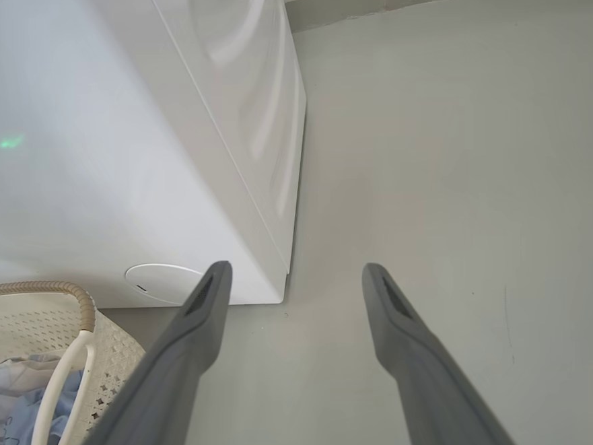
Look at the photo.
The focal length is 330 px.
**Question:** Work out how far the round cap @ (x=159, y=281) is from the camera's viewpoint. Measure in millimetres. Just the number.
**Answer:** 334

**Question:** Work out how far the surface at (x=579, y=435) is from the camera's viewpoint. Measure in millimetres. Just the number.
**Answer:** 256

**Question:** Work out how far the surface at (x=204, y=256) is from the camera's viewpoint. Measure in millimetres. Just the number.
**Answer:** 283

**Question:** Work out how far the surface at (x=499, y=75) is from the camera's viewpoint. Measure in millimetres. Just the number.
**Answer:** 534

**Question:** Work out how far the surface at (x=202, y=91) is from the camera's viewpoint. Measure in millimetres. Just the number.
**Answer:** 220

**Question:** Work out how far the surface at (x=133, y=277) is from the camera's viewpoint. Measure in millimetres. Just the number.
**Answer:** 330

